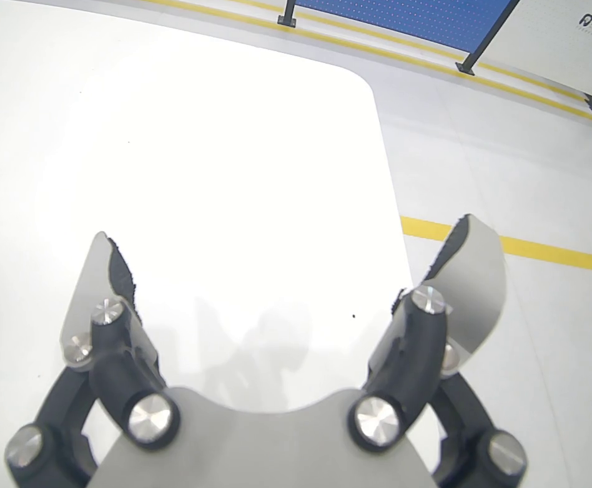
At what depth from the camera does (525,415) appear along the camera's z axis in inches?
42.48

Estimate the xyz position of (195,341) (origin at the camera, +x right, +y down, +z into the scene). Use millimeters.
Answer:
(-67, 66, 200)

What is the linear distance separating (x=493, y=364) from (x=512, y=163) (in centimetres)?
129.4

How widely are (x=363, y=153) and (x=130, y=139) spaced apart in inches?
9.70

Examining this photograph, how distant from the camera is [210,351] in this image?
0.200 meters

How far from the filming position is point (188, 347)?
0.197m

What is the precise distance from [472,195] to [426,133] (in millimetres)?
464

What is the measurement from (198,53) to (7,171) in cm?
25.9

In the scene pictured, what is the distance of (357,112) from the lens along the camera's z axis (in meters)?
0.379

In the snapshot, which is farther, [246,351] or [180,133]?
[180,133]

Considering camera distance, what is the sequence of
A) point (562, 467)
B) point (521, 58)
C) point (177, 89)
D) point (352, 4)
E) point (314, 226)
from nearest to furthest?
point (314, 226) < point (177, 89) < point (562, 467) < point (352, 4) < point (521, 58)

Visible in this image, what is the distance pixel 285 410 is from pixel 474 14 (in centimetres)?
285.9

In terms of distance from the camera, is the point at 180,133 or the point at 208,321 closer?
the point at 208,321

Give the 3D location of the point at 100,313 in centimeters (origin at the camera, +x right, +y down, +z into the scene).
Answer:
(-5.5, 2.0, 8.1)

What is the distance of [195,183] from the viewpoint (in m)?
0.261

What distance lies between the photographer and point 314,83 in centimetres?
38.6

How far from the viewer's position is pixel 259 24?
200.0cm

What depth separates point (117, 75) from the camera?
11.81 inches

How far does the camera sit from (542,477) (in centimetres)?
99.0

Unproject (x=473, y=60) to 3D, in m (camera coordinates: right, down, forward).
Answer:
(1.421, -1.452, 2.332)

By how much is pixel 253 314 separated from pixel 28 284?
6.16 inches

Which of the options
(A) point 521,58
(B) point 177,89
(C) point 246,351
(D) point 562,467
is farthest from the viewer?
(A) point 521,58
